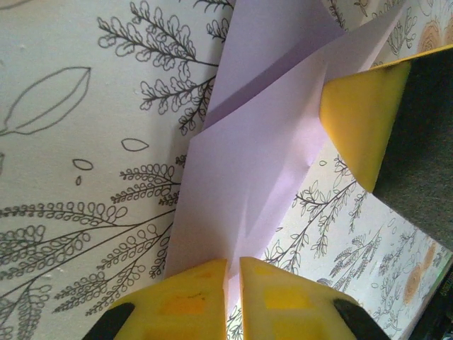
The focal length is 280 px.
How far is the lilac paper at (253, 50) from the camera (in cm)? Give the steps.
Real span: about 2.4 cm
Endpoints: (231, 19), (274, 80)
Span in pixels = sqrt((274 - 231)^2 + (80 - 19)^2) = 75 px
Distance from the camera = focal length * real span / span in pixels = 280 * 2.4 / 75 = 9.0 cm
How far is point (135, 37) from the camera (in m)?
0.067
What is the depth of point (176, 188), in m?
0.082
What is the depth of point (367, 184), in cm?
7.9
